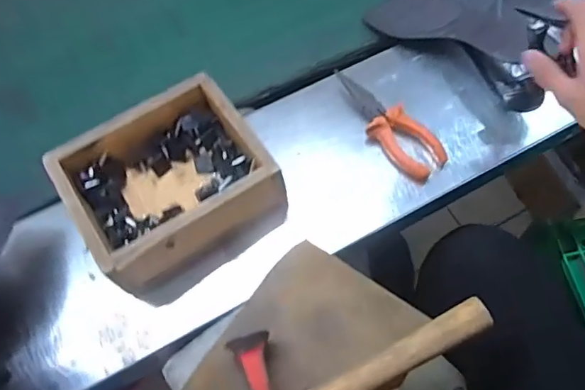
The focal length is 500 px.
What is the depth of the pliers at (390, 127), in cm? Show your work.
Edge pixels: (334, 74), (431, 171)
True size across the view ≈ 14.9 cm
Apparent size = sqrt((431 - 334)^2 + (171 - 74)^2) = 137 px
Distance = focal length * true size / apparent size = 500 * 14.9 / 137 = 54.4 cm
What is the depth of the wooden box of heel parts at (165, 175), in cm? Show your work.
Edge pixels: (84, 243), (264, 145)
True size across the view ≈ 20.4 cm
Apparent size = sqrt((264 - 84)^2 + (243 - 145)^2) = 205 px
Distance = focal length * true size / apparent size = 500 * 20.4 / 205 = 49.8 cm
